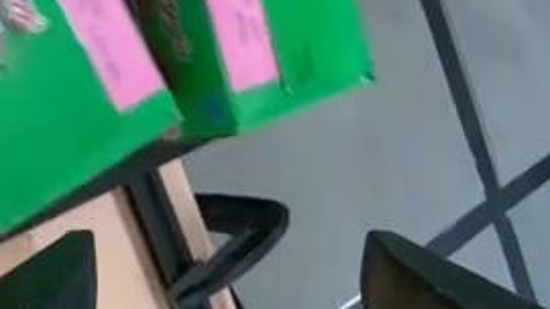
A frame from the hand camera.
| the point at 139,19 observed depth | 0.155 m. |
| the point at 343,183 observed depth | 1.640 m. |
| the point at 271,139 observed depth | 1.511 m. |
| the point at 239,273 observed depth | 0.421 m. |
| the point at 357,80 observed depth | 0.155 m. |
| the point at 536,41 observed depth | 2.123 m. |
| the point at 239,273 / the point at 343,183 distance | 1.233 m. |
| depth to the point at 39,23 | 0.110 m. |
